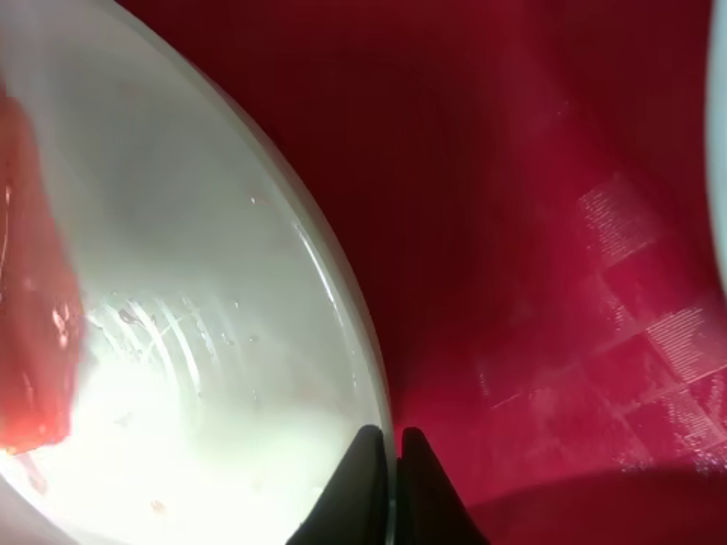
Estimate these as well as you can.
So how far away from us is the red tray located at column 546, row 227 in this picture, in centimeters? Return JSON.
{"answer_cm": 8.4}
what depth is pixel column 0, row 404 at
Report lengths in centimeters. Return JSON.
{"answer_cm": 14.4}
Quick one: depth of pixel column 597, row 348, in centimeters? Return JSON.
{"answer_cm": 8.7}
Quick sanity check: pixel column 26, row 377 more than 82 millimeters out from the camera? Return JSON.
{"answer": true}
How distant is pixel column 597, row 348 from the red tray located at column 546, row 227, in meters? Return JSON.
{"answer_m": 0.024}
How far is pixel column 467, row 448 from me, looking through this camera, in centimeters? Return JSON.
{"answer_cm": 10.4}
